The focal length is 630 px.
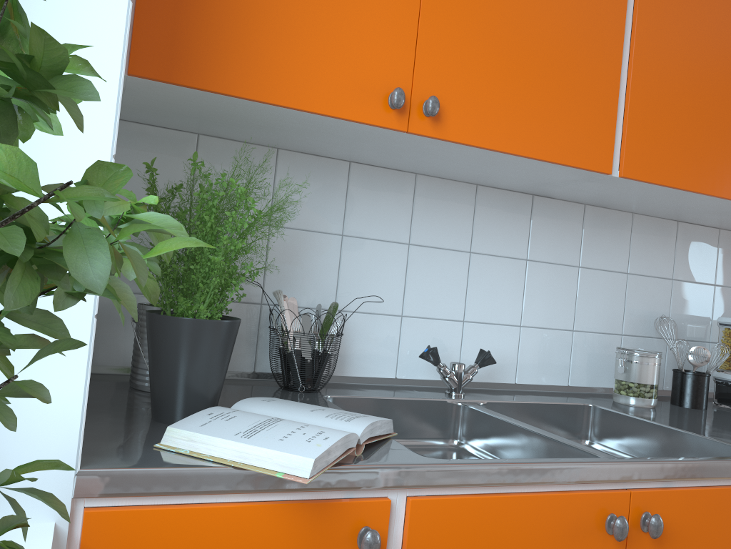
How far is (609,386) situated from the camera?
74.6 inches

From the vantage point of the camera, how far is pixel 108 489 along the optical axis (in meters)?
0.74

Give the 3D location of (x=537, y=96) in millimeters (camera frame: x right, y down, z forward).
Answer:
(406, -362, 1343)

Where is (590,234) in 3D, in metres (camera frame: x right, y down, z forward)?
(0.72, -0.10, 1.86)

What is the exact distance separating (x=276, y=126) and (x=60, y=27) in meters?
0.61

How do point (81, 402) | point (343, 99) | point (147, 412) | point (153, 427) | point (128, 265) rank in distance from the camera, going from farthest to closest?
point (343, 99) → point (147, 412) → point (153, 427) → point (81, 402) → point (128, 265)

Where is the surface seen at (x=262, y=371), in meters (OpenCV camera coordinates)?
(-0.20, 0.25, 1.49)

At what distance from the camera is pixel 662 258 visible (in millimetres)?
1966

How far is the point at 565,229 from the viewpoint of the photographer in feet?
5.99

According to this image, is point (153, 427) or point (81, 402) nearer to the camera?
point (81, 402)

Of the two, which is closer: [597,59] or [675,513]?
[675,513]

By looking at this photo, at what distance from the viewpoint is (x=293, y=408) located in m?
1.01

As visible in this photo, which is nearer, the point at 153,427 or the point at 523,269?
the point at 153,427

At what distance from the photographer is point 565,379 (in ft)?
6.01

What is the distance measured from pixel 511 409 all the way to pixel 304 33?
1.00 m

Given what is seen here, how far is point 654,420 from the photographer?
1.48 meters

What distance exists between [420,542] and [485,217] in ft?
3.33

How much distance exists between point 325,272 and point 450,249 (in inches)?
14.3

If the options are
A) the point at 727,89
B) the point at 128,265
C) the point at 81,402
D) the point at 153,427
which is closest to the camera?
the point at 128,265

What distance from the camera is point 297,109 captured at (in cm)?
115

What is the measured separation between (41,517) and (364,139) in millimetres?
910

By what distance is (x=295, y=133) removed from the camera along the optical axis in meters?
1.34

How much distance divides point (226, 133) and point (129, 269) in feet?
4.14
